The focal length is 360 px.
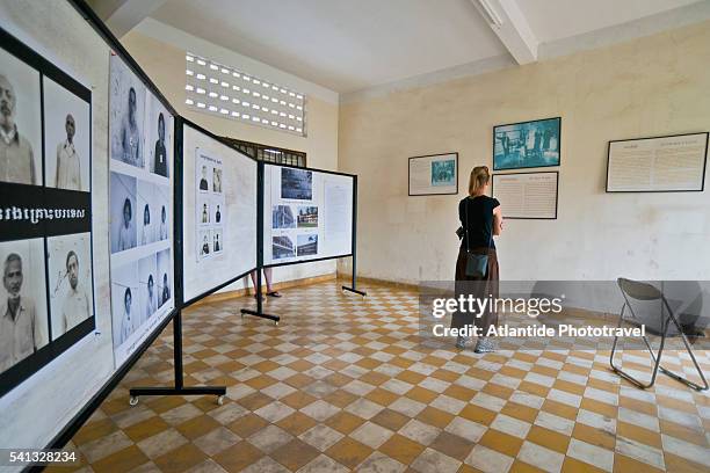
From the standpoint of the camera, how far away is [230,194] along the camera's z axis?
2977 millimetres

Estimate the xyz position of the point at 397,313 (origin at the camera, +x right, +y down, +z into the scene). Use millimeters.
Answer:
(547, 996, 4648)

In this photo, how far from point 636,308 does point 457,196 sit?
2.76 m

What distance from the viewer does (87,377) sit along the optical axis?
104 cm

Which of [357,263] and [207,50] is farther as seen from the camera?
[357,263]

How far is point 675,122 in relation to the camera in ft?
12.7

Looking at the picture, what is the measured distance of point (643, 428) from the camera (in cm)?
213

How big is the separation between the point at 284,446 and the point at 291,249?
275 centimetres

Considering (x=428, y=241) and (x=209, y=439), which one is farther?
(x=428, y=241)

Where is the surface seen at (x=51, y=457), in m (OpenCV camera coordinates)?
(-0.78, 0.57, 0.93)

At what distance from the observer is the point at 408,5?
388cm

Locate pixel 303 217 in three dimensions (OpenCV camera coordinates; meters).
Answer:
(-0.67, -0.25, 4.65)

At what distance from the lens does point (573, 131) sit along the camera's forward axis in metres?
4.46

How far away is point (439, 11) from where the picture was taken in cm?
397

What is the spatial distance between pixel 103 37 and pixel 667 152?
502 centimetres

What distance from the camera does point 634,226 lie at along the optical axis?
13.6 feet

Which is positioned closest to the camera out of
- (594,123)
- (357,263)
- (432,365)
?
(432,365)

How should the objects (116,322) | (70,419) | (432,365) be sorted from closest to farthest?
(70,419) < (116,322) < (432,365)

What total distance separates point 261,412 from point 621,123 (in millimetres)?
4780

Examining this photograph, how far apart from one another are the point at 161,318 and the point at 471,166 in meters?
4.66

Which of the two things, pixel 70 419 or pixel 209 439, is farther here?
pixel 209 439

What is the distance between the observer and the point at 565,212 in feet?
15.0

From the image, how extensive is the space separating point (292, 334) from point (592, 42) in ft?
16.0
